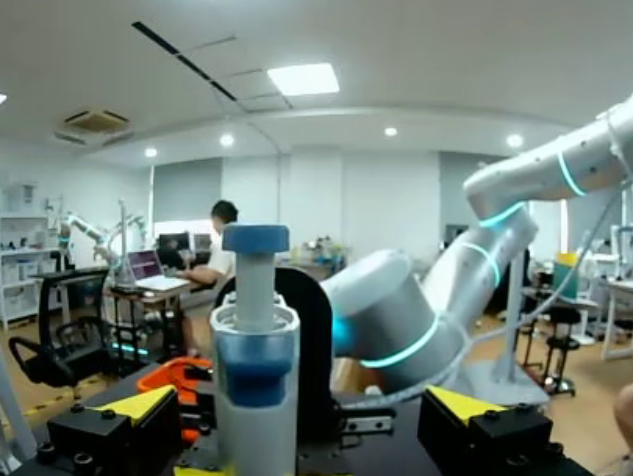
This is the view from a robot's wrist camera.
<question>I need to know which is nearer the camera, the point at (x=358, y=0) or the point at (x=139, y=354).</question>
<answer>The point at (x=358, y=0)</answer>
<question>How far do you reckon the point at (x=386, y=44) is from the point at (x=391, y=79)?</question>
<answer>0.64m</answer>
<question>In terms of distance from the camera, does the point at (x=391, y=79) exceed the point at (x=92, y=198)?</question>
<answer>No</answer>
